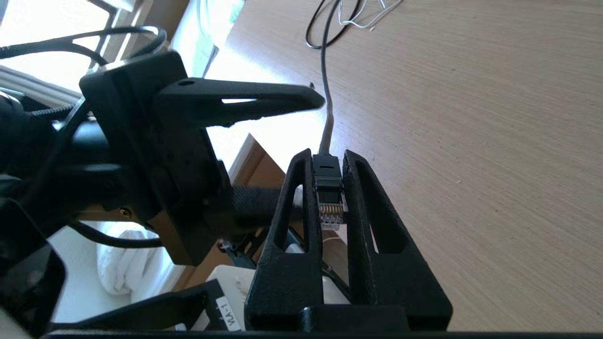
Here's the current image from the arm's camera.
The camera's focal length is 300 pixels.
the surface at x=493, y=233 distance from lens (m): 0.331
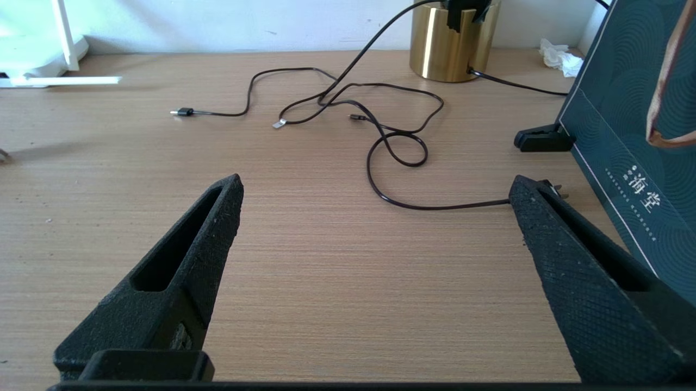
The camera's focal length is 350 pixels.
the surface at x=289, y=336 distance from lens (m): 0.271
